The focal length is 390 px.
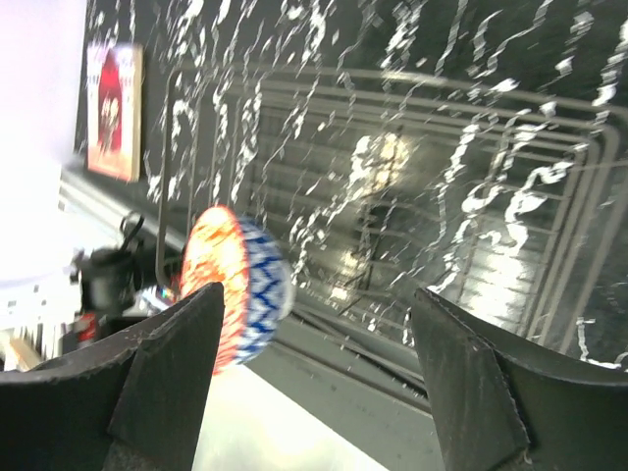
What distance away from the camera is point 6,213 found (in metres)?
0.672

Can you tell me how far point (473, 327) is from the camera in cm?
9.6

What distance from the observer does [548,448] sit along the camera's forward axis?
6.2 cm

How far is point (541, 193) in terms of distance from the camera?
13.64 inches

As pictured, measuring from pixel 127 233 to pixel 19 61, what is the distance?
0.303 m

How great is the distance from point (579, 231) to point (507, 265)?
6.7 cm

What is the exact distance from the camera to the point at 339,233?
45.4 cm

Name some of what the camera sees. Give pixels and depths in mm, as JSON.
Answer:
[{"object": "marbled black table", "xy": [325, 39], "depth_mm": 422}]

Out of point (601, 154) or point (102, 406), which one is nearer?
point (102, 406)

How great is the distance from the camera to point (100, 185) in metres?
0.667

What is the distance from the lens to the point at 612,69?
1.010 ft

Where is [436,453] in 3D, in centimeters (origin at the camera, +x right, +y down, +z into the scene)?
(13.5, 24.5, 43.6)

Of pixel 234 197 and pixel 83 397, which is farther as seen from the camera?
pixel 234 197

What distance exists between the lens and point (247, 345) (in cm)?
24.1

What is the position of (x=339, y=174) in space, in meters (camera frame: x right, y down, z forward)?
(0.024, -0.075, 0.441)

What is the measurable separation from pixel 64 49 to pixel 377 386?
2.321 feet

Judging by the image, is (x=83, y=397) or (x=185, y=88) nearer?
(x=83, y=397)

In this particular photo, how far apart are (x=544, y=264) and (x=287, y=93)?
333mm
